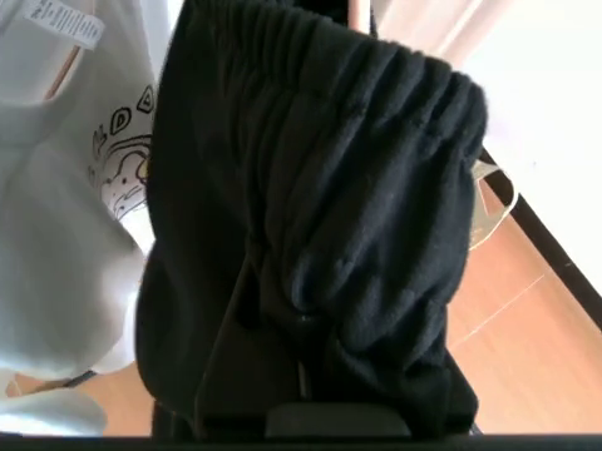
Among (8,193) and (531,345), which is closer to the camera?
(8,193)

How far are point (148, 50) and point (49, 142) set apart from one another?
188 millimetres

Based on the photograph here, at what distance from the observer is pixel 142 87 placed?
41.8cm

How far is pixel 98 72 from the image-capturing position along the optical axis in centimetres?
32.7

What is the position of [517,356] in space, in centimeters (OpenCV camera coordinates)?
(70.7, 43.0, 137.2)

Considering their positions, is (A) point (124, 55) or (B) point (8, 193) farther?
(A) point (124, 55)

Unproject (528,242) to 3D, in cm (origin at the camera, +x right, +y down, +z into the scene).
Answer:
(83.9, 6.2, 155.1)

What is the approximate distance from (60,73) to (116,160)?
0.209 m

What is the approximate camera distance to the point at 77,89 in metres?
0.292

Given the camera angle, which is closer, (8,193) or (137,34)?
(8,193)

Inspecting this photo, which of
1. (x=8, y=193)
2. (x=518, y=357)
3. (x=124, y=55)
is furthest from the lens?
(x=518, y=357)

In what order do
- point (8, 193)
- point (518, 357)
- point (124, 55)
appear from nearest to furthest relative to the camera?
1. point (8, 193)
2. point (124, 55)
3. point (518, 357)

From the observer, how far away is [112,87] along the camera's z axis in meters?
0.368

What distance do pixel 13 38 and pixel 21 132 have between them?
5.3 cm

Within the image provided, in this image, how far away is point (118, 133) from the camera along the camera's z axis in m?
0.429

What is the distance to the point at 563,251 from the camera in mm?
1447

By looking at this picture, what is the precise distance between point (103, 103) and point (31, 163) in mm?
131

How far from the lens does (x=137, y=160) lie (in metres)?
0.497

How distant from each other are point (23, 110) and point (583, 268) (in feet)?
5.351

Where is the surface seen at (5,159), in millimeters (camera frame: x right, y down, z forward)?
(-175, -39, 233)

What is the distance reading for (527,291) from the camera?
4.841 feet

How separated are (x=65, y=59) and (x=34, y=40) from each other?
3.2cm

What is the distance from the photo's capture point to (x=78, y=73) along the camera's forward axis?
28.6 cm
